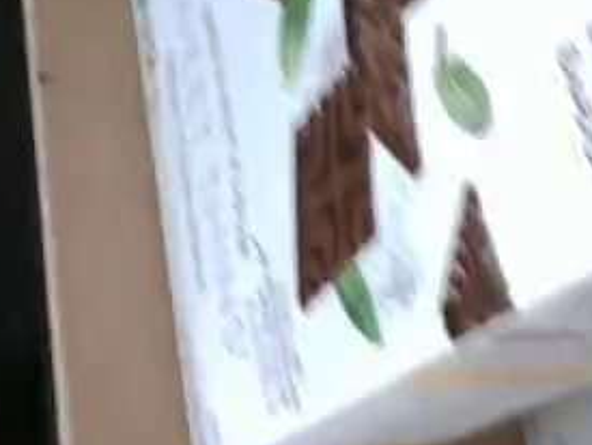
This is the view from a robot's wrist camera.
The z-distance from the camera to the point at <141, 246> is 32.1cm.
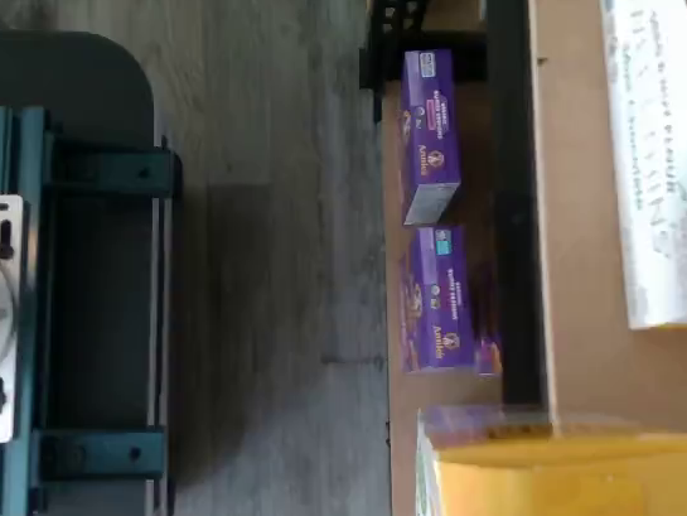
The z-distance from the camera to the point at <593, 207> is 29.4cm.
